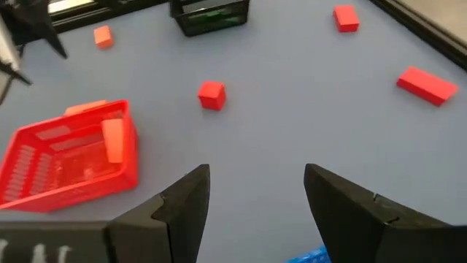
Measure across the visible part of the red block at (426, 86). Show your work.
True span ≈ 3.2 cm
Edge pixels: (421, 97), (432, 75)
Span in the image = √((432 − 421)² + (97 − 75)²) = 25 px
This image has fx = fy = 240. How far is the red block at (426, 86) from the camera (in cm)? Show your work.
Depth = focal length × true span ÷ span in the image = 240 × 3.2 ÷ 25 = 30.7 cm
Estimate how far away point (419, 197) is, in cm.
23.8
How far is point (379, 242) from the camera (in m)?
0.059
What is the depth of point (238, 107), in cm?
33.7
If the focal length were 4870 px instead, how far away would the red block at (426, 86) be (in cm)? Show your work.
Depth = focal length × true span ÷ span in the image = 4870 × 3.2 ÷ 25 = 623.4 cm
